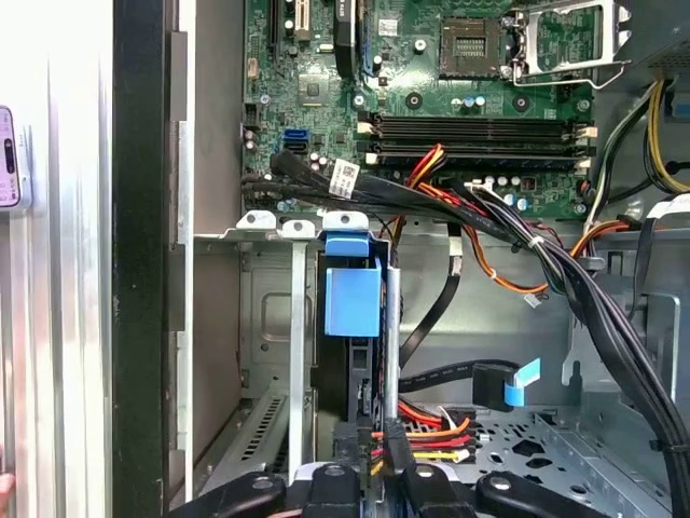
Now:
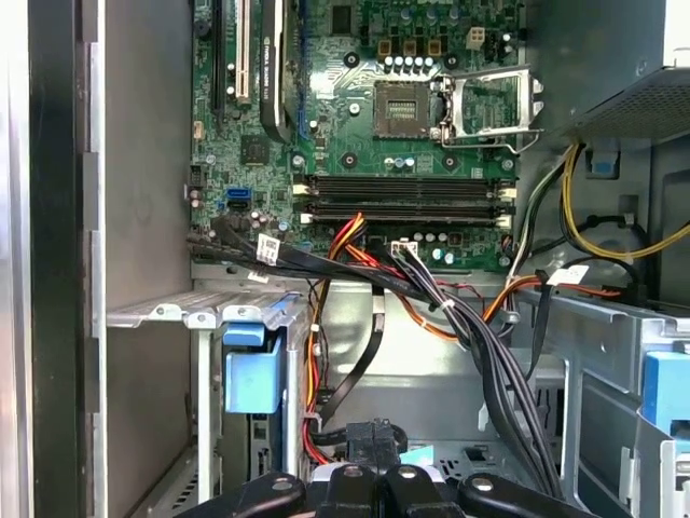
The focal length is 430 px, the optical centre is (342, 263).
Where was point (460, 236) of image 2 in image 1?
[534, 181]
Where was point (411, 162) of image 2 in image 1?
[481, 101]
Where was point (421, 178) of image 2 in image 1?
[491, 119]
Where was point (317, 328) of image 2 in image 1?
hidden
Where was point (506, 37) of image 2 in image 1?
out of view
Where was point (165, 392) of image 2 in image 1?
[221, 344]
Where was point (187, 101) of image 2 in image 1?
[239, 38]
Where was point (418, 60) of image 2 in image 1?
out of view
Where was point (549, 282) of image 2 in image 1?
[650, 216]
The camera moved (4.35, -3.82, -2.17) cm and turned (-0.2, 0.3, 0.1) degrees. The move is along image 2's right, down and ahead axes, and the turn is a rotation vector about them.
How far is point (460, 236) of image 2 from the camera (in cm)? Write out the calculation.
In image 1: (534, 181)
Lens distortion: small
With the camera's turn undone = (534, 181) rotated by (0.2, -0.3, -0.1) degrees = (531, 179)
Shift in x = 531 − 460 = 71 px
Pixels from centre = 531 − 342 = 189 px
Depth = (focal length × move right − pixels from centre × move ahead) / shift = (430 × 4.35 − 189 × (-2.17)) / 71 = (1870.5 − (-410.13)) / 71 = 2280.63 / 71 = 32.1 cm
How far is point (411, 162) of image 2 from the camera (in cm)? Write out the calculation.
In image 1: (481, 101)
Lens distortion: small
With the camera's turn undone = (481, 101) rotated by (0.2, -0.3, -0.1) degrees = (478, 99)
Shift in x = 478 − 411 = 67 px
Pixels from centre = 478 − 342 = 136 px
Depth = (focal length × move right − pixels from centre × move ahead) / shift = (430 × 4.35 − 136 × (-2.17)) / 67 = (1870.5 − (-295.12)) / 67 = 2165.62 / 67 = 32.3 cm
